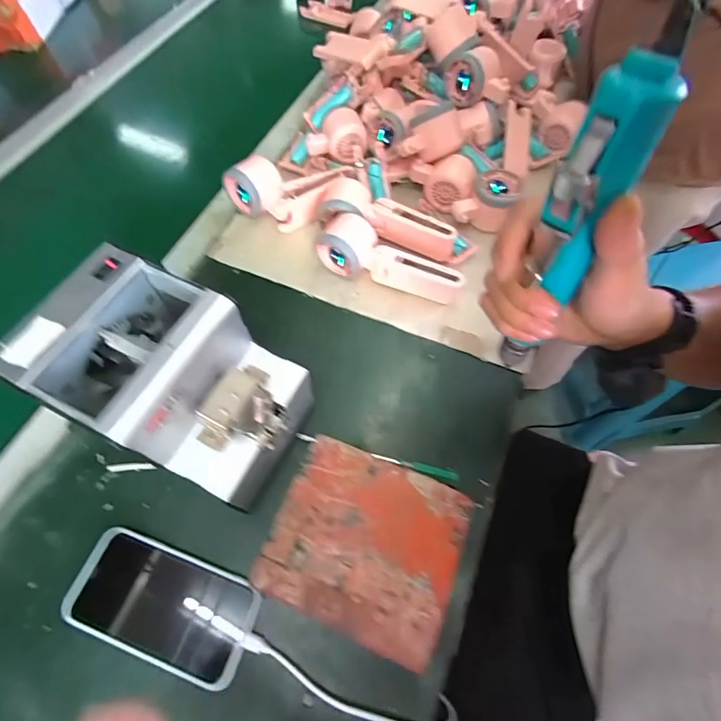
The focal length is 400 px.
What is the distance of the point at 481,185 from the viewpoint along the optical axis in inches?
19.09

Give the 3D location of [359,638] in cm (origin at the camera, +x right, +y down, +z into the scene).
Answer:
(-0.1, 20.1, 29.1)

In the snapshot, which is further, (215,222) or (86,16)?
(86,16)

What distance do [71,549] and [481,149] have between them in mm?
629

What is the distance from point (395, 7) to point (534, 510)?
0.73m

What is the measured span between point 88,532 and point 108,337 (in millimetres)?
185

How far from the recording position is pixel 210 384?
0.32 m

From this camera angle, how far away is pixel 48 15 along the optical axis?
70.2cm

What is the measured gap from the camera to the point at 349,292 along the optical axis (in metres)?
0.47

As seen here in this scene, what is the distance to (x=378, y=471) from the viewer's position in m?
0.34

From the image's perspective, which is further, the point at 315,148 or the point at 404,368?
the point at 315,148

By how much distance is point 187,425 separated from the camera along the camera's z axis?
31.1 cm

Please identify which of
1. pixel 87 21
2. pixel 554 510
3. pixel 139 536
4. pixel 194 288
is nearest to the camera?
pixel 194 288

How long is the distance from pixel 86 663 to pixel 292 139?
0.63m

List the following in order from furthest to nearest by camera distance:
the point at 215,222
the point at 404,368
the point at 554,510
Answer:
the point at 554,510, the point at 215,222, the point at 404,368

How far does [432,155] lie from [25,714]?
645 mm

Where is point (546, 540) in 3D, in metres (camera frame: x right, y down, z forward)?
(0.253, 0.245, 0.547)

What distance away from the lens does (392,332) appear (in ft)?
1.47

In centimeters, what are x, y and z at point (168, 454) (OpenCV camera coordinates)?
(-14.5, 7.1, 30.3)

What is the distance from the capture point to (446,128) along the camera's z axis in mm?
487

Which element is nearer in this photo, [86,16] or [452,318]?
[452,318]

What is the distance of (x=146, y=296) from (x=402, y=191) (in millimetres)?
364

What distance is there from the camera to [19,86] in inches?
28.99
